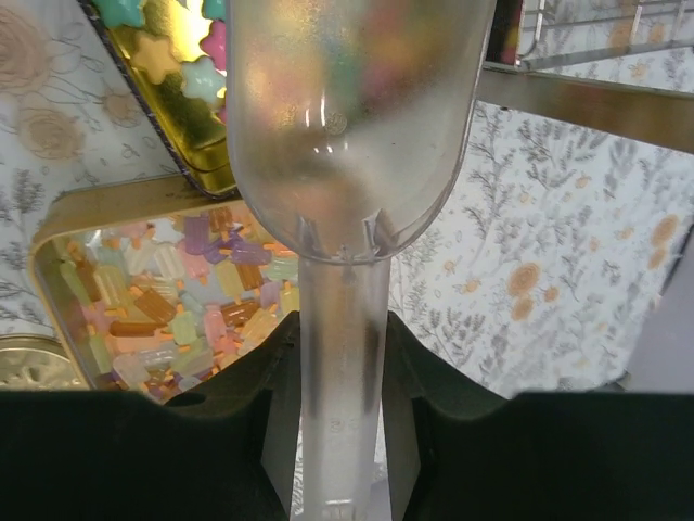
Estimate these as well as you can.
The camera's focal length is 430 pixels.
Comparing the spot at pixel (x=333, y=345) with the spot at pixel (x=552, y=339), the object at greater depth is the spot at pixel (x=552, y=339).
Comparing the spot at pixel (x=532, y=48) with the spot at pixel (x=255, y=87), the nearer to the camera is the spot at pixel (x=255, y=87).
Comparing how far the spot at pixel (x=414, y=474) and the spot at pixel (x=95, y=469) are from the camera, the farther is the spot at pixel (x=414, y=474).
